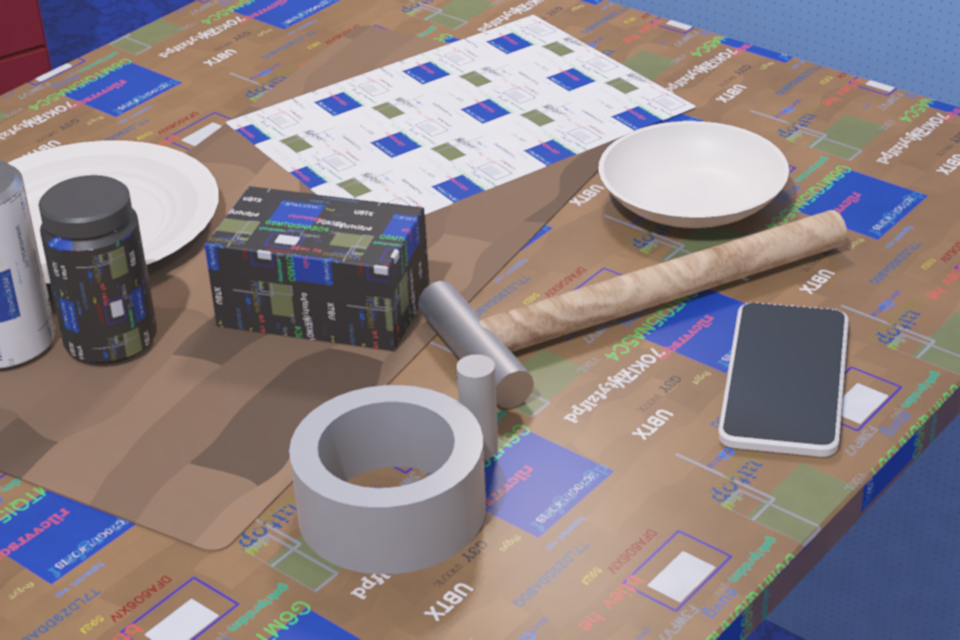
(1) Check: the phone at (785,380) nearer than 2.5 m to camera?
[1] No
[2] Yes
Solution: [2]
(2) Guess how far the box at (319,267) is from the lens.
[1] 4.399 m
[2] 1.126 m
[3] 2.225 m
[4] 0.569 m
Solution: [2]
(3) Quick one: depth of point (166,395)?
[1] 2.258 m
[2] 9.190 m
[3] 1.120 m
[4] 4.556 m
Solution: [3]
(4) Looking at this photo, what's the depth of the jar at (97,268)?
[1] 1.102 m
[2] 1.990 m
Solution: [1]
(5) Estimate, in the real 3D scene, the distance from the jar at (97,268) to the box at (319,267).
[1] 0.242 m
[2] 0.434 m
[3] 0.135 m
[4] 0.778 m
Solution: [3]
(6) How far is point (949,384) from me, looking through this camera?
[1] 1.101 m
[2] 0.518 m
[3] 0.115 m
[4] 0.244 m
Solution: [1]
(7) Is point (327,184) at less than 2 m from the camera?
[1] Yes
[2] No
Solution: [1]
